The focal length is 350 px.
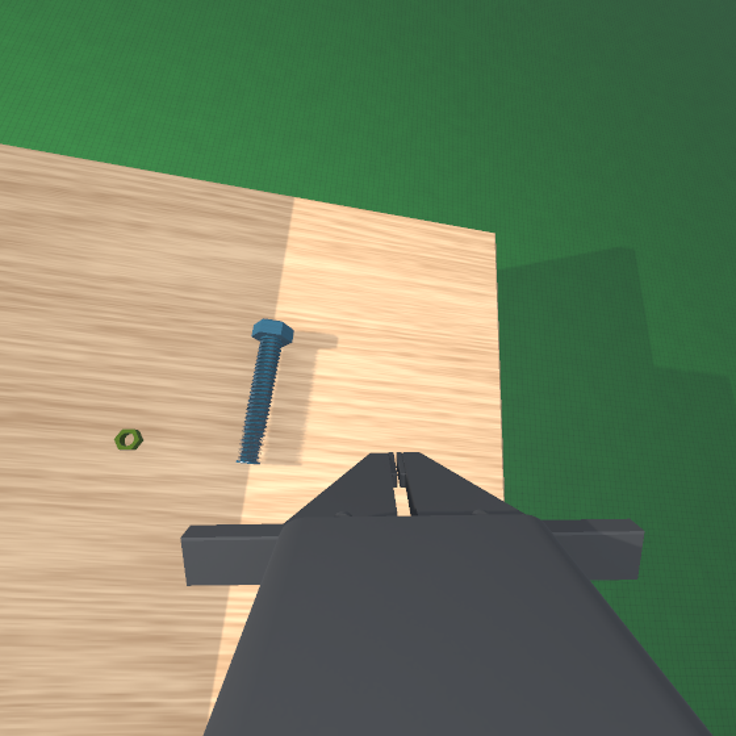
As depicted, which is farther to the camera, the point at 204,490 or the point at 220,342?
the point at 220,342

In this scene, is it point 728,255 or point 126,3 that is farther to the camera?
point 728,255

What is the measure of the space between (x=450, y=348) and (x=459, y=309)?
0.123 feet

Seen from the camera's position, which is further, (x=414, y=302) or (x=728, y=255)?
(x=728, y=255)

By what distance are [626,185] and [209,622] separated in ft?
6.788

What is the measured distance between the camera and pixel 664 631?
41.48 inches

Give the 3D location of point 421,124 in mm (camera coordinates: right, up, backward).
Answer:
(222, 1015, -1458)

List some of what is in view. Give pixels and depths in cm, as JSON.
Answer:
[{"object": "bolt", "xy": [263, 384], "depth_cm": 23.4}, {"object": "nut", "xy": [124, 435], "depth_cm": 22.6}]

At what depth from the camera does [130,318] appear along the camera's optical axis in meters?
0.250

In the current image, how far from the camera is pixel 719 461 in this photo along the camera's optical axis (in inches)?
49.05

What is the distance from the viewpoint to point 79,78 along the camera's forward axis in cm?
125.2

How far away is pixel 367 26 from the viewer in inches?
61.66

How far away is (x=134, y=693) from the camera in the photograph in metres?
0.195

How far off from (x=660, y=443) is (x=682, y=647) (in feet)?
1.985

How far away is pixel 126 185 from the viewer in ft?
0.912

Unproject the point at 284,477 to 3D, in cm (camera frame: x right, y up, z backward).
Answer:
(-5.7, -7.5, -23.8)

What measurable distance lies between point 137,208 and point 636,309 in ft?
5.438

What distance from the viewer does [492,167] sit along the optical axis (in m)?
1.456
